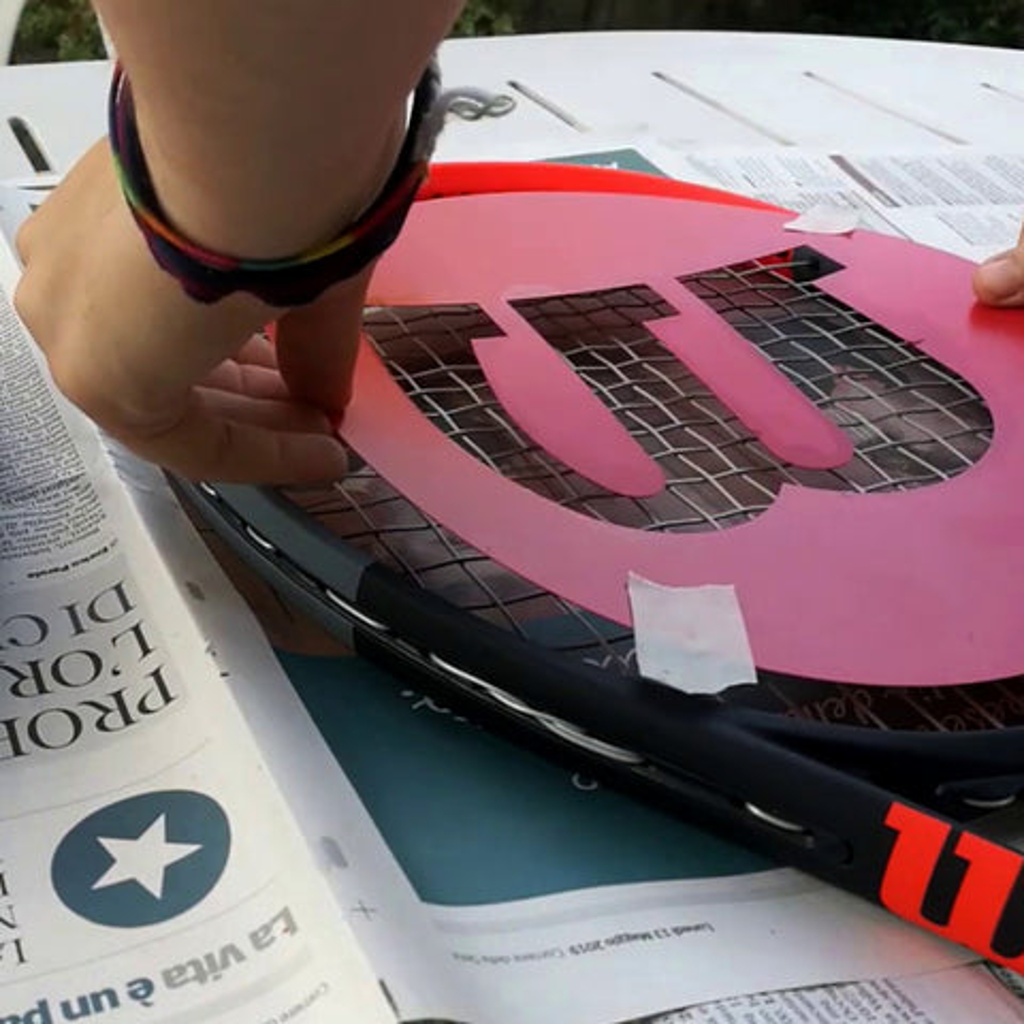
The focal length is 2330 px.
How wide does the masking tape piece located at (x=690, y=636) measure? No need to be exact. Roughly 29 millimetres
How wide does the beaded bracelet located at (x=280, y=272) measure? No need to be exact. Roughly 67 millimetres
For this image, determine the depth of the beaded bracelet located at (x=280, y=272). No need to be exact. Roughly 536 millimetres
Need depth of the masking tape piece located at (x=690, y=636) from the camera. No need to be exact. Roughly 597 millimetres
